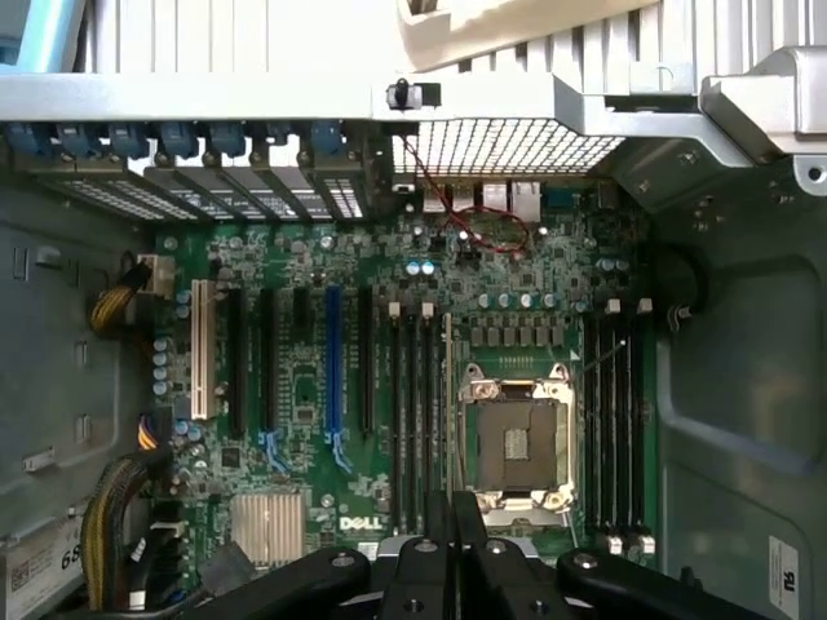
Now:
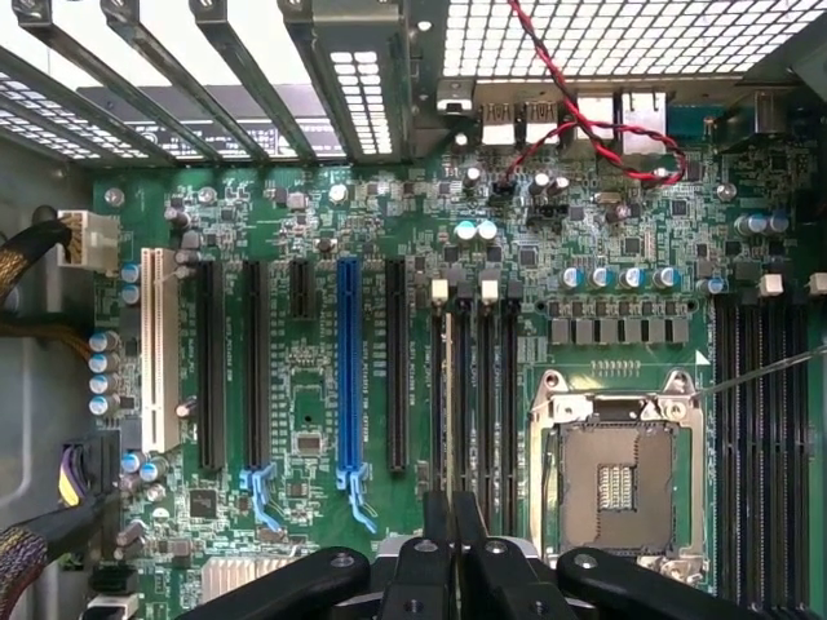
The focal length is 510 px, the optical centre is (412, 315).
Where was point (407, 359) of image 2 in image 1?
[373, 356]
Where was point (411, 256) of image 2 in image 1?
[376, 285]
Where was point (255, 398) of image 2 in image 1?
[268, 383]
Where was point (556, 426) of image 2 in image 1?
[475, 402]
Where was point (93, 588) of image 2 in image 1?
[154, 515]
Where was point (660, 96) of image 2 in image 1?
[536, 184]
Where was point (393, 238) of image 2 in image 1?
[364, 273]
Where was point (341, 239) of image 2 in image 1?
[328, 274]
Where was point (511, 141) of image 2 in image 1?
[442, 210]
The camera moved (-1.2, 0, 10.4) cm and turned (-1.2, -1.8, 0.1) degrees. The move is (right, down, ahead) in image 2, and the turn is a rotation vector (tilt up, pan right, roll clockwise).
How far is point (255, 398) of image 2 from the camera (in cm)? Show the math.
Same point in image 1: (268, 383)
Lens distortion: small
Without the rotation = (268, 383) rotated by (1.2, 1.8, -0.1) degrees = (286, 372)
Shift in x = 286 - 255 = 31 px
Pixels from centre = 286 - 412 = -126 px
Depth = (focal length * move right - pixels from centre * move ahead) / shift = (510 * (-1.2) - (-126) * 10.4) / 31 = (-612 - (-1310.4)) / 31 = 698.4 / 31 = 22.5 cm
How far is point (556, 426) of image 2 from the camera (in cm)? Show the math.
Same point in image 1: (475, 402)
Lens distortion: small
Without the rotation = (475, 402) rotated by (1.2, 1.8, -0.1) degrees = (491, 391)
Shift in x = 491 - 556 = -65 px
Pixels from centre = 491 - 412 = 79 px
Depth = (focal length * move right - pixels from centre * move ahead) / shift = (510 * (-1.2) - 79 * 10.4) / (-65) = (-612 - 821.6) / (-65) = -1433.6 / (-65) = 22.1 cm
